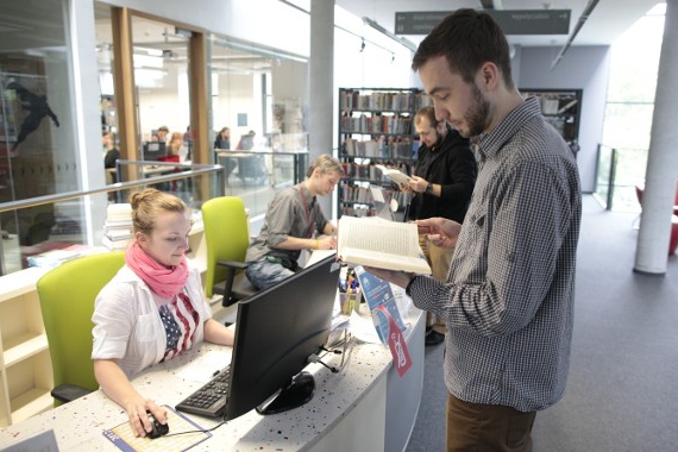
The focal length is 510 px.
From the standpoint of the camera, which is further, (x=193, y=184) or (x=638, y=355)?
(x=193, y=184)

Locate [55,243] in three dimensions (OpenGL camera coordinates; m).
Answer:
(-2.16, -0.13, -3.97)

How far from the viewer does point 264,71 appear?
8909 mm

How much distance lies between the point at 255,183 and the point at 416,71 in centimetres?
641

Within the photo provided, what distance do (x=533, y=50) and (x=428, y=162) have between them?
10809 millimetres

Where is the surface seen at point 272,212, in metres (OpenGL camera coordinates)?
(-0.45, 0.09, -3.49)

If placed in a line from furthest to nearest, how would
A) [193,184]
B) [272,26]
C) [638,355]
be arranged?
[272,26]
[193,184]
[638,355]

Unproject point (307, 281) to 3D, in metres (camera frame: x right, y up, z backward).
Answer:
(-0.09, -0.16, -1.50)

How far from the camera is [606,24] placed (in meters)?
9.36

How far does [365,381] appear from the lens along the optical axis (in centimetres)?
177

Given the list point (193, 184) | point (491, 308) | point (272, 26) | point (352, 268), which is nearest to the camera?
point (491, 308)

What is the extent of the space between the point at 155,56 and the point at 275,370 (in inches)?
259

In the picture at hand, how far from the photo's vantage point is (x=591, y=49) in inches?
480

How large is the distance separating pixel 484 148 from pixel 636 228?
28.0ft

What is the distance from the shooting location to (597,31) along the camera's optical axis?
10122 mm

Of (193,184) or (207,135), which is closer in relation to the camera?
(193,184)

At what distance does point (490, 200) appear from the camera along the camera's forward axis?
3.94 feet

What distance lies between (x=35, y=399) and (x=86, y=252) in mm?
893

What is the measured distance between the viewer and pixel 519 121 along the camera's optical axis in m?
1.22

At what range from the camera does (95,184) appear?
579cm

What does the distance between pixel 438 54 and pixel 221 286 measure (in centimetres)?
277

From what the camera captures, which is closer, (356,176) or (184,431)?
(184,431)

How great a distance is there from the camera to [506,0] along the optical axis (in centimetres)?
811
